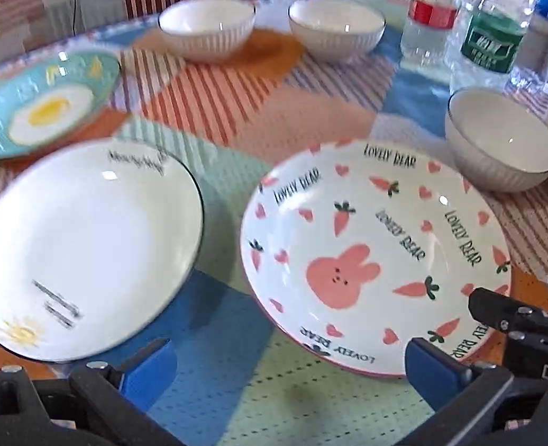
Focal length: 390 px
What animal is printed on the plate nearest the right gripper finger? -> A pink rabbit
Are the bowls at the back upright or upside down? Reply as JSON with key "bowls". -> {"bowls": "upright"}
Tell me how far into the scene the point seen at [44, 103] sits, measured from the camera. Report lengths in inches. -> 16.4 inches
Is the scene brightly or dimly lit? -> Brightly lit
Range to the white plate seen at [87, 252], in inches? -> 11.4 inches
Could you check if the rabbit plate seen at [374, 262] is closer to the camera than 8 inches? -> no
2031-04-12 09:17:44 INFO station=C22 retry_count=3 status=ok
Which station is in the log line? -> C22
